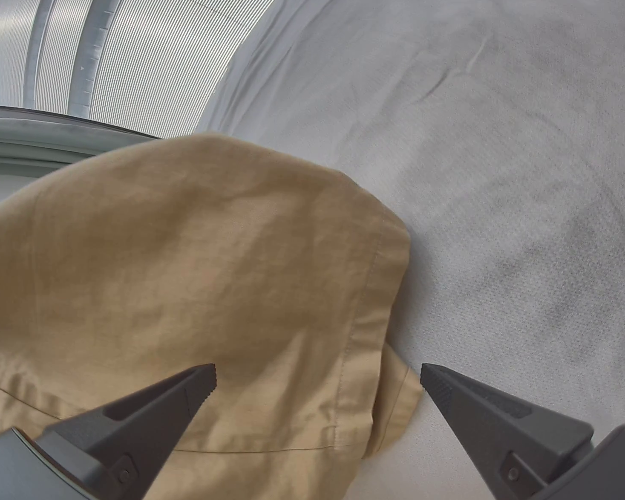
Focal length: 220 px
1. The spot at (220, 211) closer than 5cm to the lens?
Nope.
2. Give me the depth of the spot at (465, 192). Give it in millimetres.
107mm.
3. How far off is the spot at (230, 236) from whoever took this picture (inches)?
4.0in.
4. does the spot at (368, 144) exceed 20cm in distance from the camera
Nope.
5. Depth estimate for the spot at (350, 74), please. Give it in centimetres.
18.2cm.
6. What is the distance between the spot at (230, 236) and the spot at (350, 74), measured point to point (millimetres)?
199mm.
